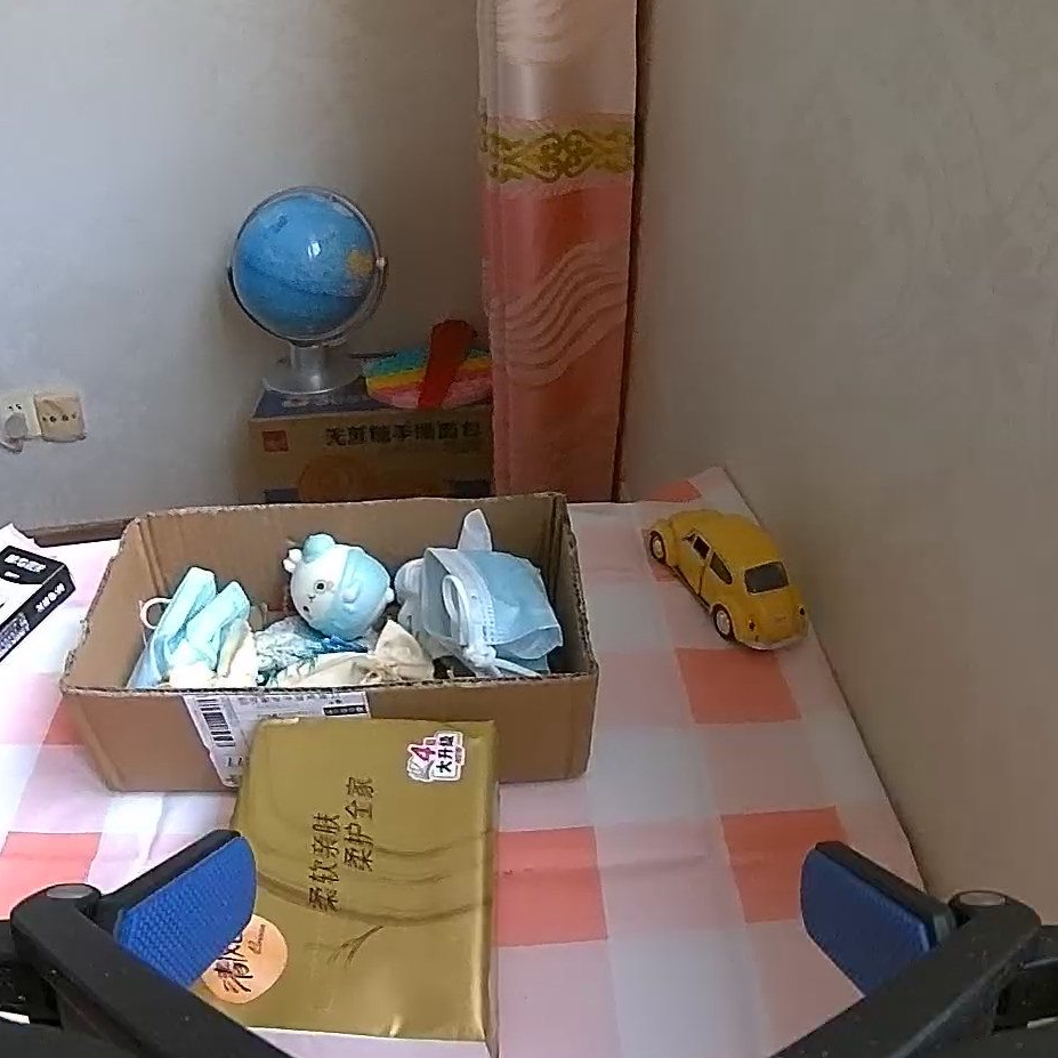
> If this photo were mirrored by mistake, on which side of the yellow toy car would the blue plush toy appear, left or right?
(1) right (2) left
(1)
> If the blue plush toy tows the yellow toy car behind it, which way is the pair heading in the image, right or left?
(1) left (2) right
(1)
